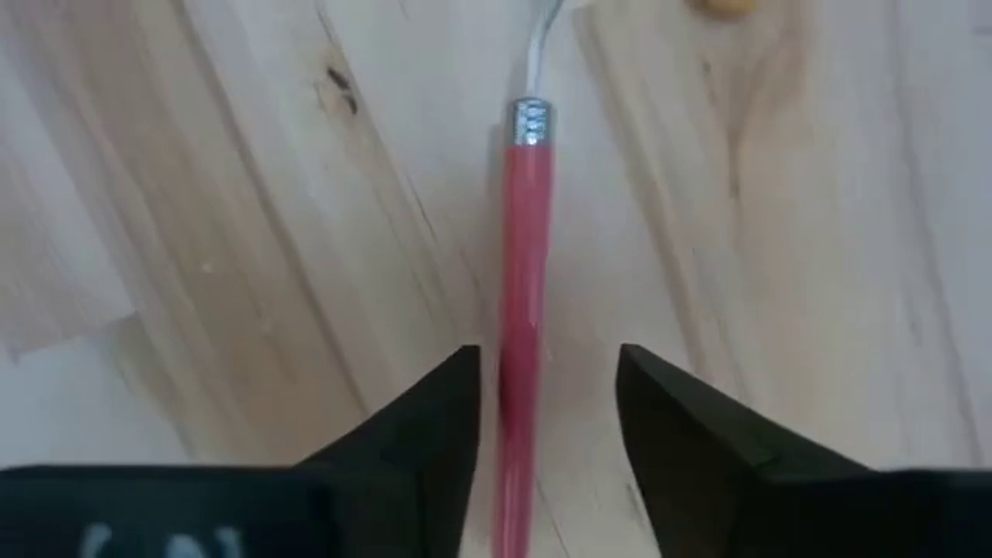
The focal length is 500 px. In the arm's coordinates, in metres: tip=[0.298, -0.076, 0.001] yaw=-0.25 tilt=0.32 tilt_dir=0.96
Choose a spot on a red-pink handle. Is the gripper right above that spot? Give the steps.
Red-pink handle: at (524, 310)
Where the gripper would land: (545, 362)
Error right in the image ≈ -0.005 m
Error up in the image ≈ 0.012 m
Image right, in the arm's axes = (cos(yaw), sin(yaw)) = (cos(-0.25), sin(-0.25)) = (0.969, -0.247)
Image up, in the arm's axes = (-sin(yaw), cos(yaw)) = (0.247, 0.969)
Move = error right × image right + error up × image up = -0.005 × (0.969, -0.247) + 0.012 × (0.247, 0.969) = (-0.002, 0.013) m
Goal = tip + move = (0.298, -0.076) + (-0.002, 0.013) = (0.296, -0.063) m
Length of the move = √((-0.002)² + 0.013²) = 0.013 m
Lined up (within 0.02 m)? 0.013 < 0.02, so yes
